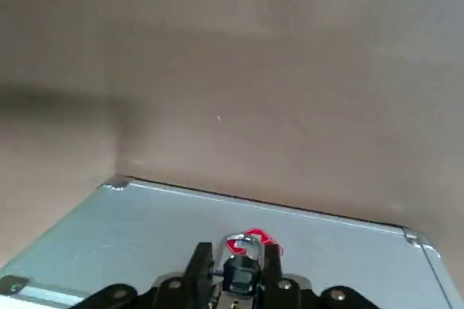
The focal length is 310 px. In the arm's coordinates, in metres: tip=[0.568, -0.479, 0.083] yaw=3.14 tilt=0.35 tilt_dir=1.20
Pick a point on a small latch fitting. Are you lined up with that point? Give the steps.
Small latch fitting: at (241, 267)
Going straight down, the gripper lands at: (239, 260)
Gap right in the picture ≈ 0.005 m
Gap up in the picture ≈ 0.015 m, after correcting for the viewing angle (in raw pixels, the point is below the landing spot)
Picture right, in the arm's axes = (cos(yaw), sin(yaw)) = (cos(3.14), sin(3.14)) = (-1.000, 0.002)
Picture up, in the arm's axes = (-sin(yaw), cos(yaw)) = (-0.002, -1.000)
Move = gap right · picture right + gap up · picture up = 0.005 · (-1.000, 0.002) + 0.015 · (-0.002, -1.000) = (-0.005, -0.015) m
Goal = tip + move = (0.568, -0.479) + (-0.005, -0.015) = (0.563, -0.494) m
Length of the move = √((-0.005)² + (-0.015)²) = 0.016 m
Lined up (within 0.02 m)? 0.016 < 0.02, so yes
